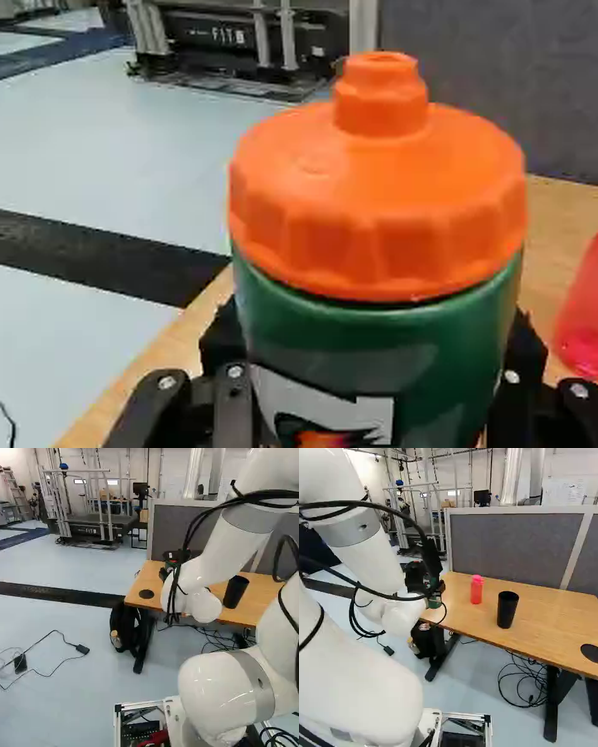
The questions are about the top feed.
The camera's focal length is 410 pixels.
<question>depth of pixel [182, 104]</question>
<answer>3.004 m.</answer>
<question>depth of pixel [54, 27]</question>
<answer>5.379 m.</answer>
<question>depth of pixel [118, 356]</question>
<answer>1.326 m.</answer>
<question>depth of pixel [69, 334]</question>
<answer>1.417 m.</answer>
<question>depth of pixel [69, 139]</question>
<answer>2.659 m.</answer>
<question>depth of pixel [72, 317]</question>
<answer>1.474 m.</answer>
